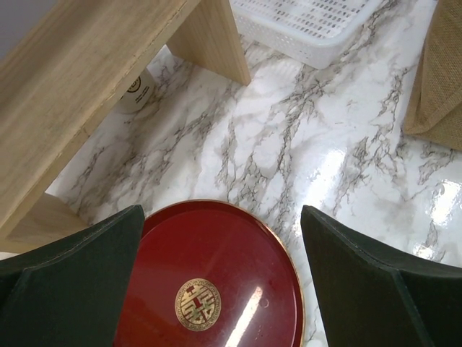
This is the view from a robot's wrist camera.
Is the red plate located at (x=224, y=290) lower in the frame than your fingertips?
Yep
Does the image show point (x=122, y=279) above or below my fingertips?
Below
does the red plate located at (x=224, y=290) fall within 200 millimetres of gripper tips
Nope
